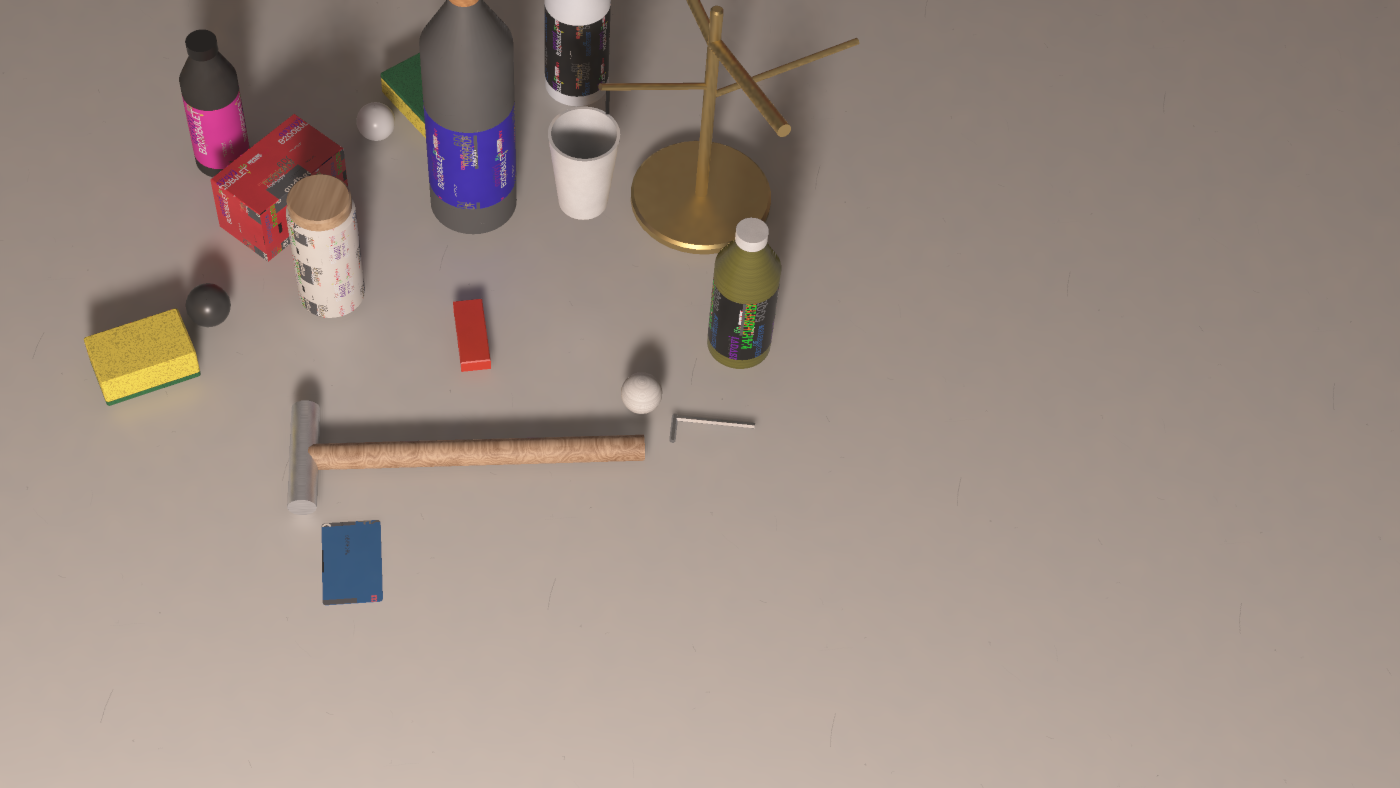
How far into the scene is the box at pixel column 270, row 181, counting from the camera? 2.15 m
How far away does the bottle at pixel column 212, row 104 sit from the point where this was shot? 2.15 m
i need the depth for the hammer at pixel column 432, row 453 2.04 m
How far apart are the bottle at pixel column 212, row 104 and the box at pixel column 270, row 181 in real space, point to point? 0.10 m
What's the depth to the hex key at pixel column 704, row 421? 2.10 m
